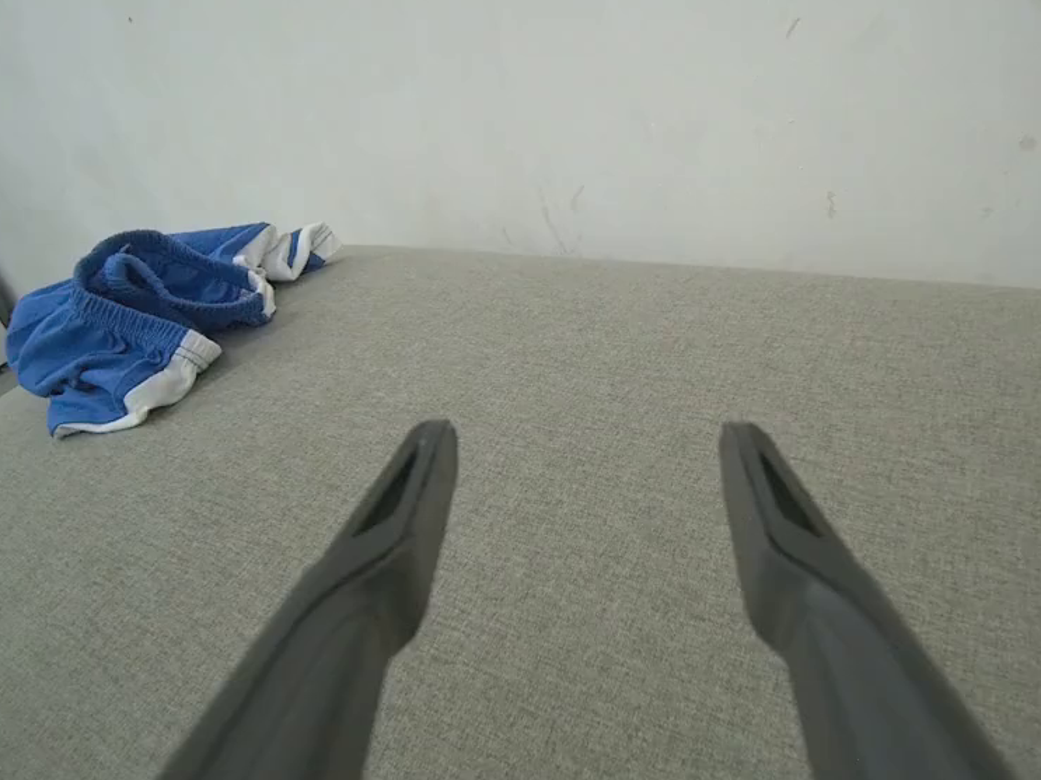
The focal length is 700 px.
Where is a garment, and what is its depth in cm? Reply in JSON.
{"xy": [112, 350], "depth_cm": 39.5}
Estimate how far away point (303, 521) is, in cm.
28.4
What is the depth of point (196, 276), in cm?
44.3
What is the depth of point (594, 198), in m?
0.63
